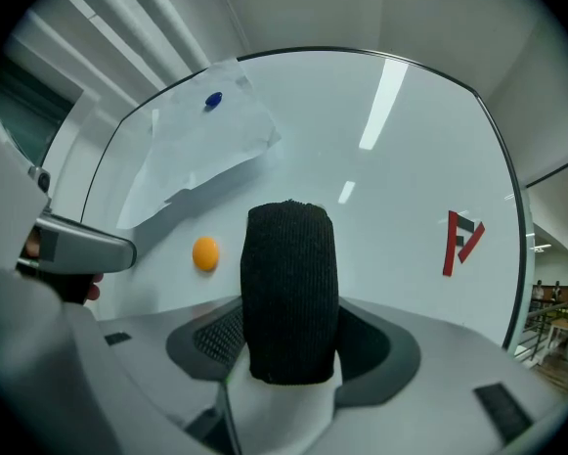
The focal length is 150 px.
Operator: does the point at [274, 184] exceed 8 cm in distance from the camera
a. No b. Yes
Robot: b
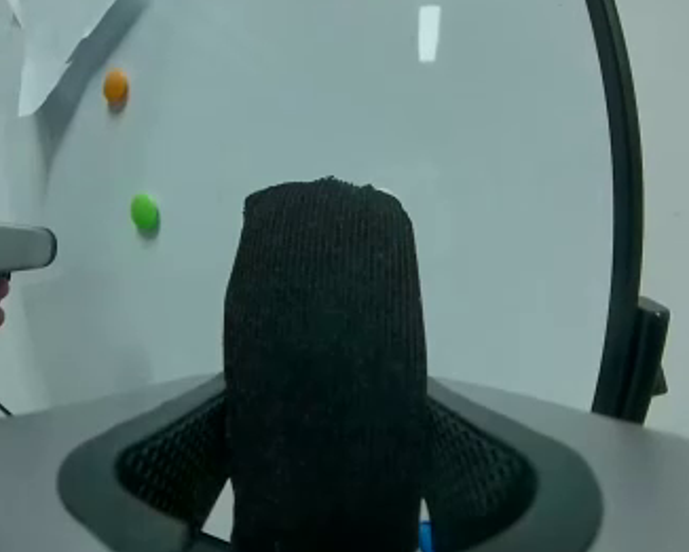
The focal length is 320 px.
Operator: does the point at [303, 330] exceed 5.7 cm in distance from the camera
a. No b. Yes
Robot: b
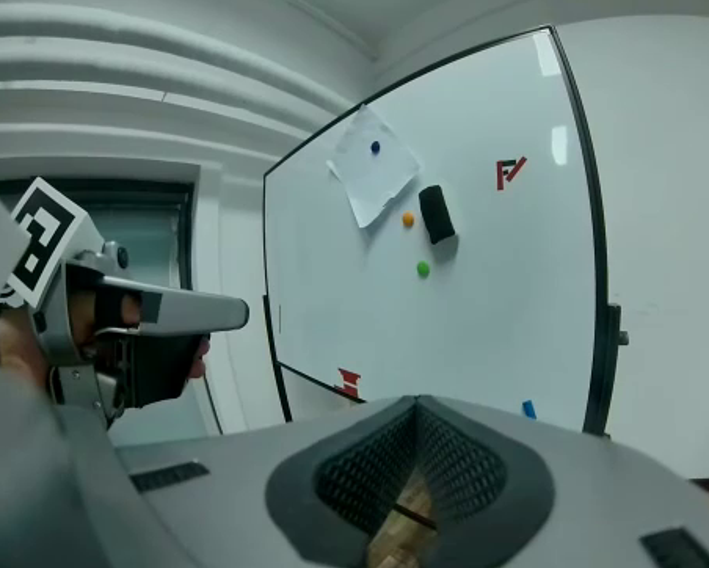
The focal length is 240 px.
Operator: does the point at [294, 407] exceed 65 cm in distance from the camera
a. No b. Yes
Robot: b
